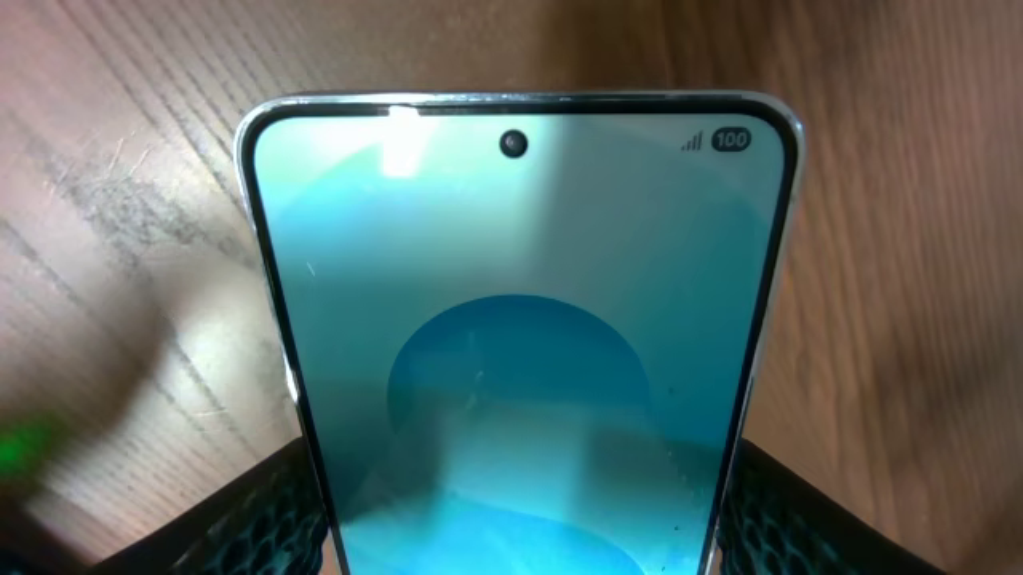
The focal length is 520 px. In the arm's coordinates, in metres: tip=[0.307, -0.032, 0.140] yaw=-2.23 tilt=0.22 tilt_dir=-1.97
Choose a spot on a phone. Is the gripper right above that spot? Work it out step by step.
Phone: at (520, 240)
Going straight down, the gripper lands at: (509, 472)
Error right in the picture ≈ 0.000 m
Error up in the picture ≈ 0.047 m
Picture right, in the arm's axes = (cos(yaw), sin(yaw)) = (cos(-2.23), sin(-2.23)) = (-0.612, -0.790)
Picture up, in the arm's axes = (-sin(yaw), cos(yaw)) = (0.790, -0.612)
Move = error right * picture right + error up * picture up = 0.000 * (-0.612, -0.790) + 0.047 * (0.790, -0.612) = (0.037, -0.029) m
New position = tip + move = (0.307, -0.032) + (0.037, -0.029) = (0.344, -0.061) m
Distance to move = sqrt(0.037^2 + (-0.029)^2) = 0.047 m
Lined up (within 0.02 m)? 0.047 >= 0.02, so no
